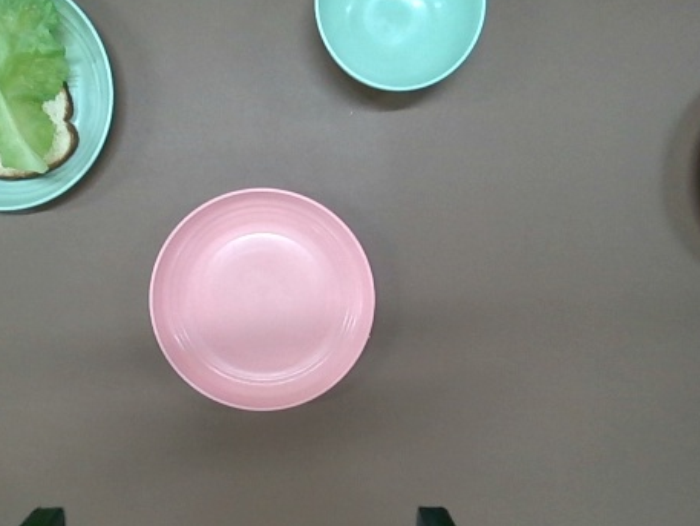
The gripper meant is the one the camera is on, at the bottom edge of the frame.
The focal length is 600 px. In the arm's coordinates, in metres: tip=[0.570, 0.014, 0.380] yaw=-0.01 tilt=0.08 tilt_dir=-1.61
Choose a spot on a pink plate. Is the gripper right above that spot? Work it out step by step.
Pink plate: pixel (264, 282)
Where the gripper would land: (270, 295)
Gap right in the image ≈ -0.005 m
Gap up in the image ≈ 0.011 m
Image right, in the arm's axes = (cos(yaw), sin(yaw)) = (cos(-0.01), sin(-0.01)) = (1.000, -0.010)
Image up, in the arm's axes = (-sin(yaw), cos(yaw)) = (0.010, 1.000)
Move = gap right × image right + gap up × image up = -0.005 × (1.000, -0.010) + 0.011 × (0.010, 1.000) = (-0.005, 0.011) m
New position = tip + move = (0.570, 0.014) + (-0.005, 0.011) = (0.565, 0.025) m
Distance to move = √((-0.005)² + 0.011²) = 0.012 m
Lined up (within 0.02 m)? 0.012 < 0.02, so yes
